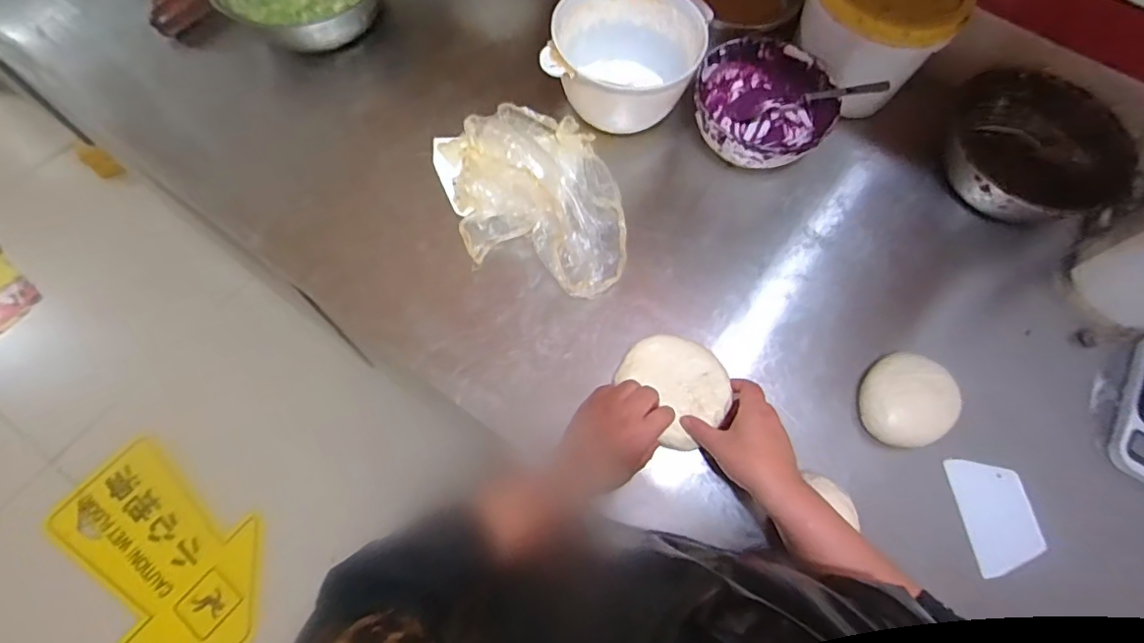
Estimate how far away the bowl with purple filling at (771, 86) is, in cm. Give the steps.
Opposite edges: (693, 100), (840, 100)
True size ≈ 19.4 cm
Size in pixels = 840 - 693 = 147 px
Focal length ≈ 550 px
Distance from the camera = focal length · true size / size in pixels = 550 · 19.4 / 147 = 72.6 cm
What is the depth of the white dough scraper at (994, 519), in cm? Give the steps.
Opposite edges: (962, 459), (1004, 576)
True size ≈ 13.4 cm
Size in pixels = √((1004 - 962)² + (576 - 459)²) = 124 px
Distance from the camera = focal length · true size / size in pixels = 550 · 13.4 / 124 = 59.4 cm
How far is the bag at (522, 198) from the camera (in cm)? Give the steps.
Opposite edges: (569, 115), (569, 295)
True size ≈ 22.3 cm
Size in pixels = 295 - 115 = 180 px
Distance from the camera = focal length · true size / size in pixels = 550 · 22.3 / 180 = 68.1 cm
